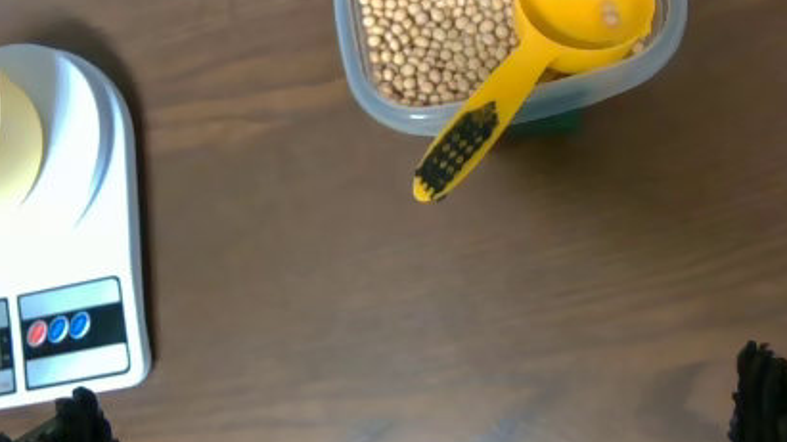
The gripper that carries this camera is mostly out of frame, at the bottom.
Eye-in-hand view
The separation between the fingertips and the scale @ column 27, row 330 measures 34.2 centimetres.
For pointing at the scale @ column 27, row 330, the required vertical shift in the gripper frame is down.
